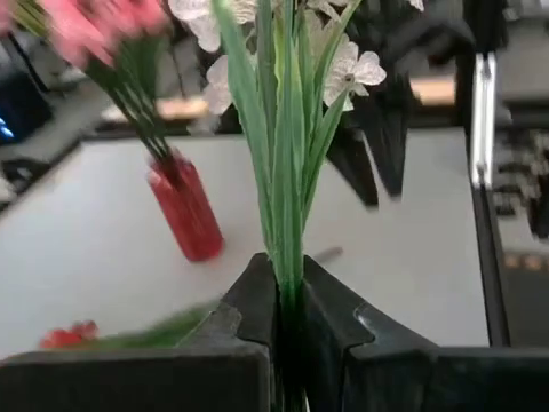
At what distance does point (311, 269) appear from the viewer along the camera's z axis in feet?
0.31

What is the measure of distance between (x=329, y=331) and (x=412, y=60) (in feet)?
0.80

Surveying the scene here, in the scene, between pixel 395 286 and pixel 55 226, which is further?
pixel 55 226

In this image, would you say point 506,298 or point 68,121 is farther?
point 68,121

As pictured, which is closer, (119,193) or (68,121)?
(119,193)

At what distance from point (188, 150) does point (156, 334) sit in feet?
1.22

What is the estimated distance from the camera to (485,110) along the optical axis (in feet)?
1.50

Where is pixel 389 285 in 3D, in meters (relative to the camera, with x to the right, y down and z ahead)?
(0.110, 0.077, 0.363)

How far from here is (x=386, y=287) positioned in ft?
1.19

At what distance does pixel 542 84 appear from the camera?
1.836 ft

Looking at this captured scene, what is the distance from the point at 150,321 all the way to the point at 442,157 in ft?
1.34

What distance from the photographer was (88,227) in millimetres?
532

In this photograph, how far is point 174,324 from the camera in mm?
360

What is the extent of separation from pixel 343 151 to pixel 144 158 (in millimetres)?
464

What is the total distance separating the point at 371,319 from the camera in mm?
69

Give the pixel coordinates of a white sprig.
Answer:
[280, 126]

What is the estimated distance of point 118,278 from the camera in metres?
0.44

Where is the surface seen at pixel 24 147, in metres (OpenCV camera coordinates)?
(-2.189, -0.516, 3.082)
